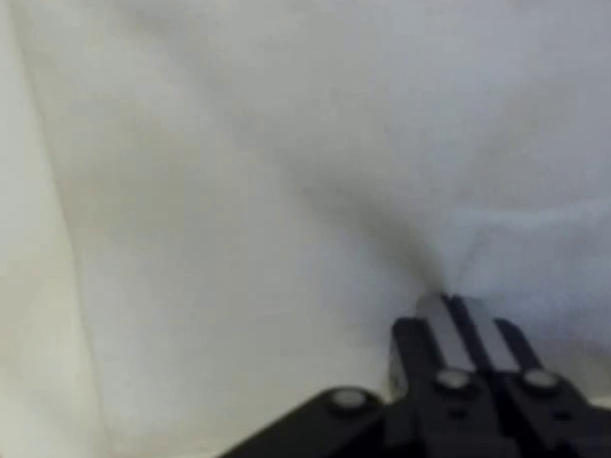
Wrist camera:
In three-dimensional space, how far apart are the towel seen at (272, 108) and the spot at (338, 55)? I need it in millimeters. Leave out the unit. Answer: 20
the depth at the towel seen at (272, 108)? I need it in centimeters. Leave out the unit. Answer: 18.1
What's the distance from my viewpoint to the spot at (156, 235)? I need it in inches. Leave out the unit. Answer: 7.6
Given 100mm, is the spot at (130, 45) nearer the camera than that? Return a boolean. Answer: False
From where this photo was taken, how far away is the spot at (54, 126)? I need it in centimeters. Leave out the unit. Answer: 19.4
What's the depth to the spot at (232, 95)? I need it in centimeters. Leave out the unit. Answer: 18.3
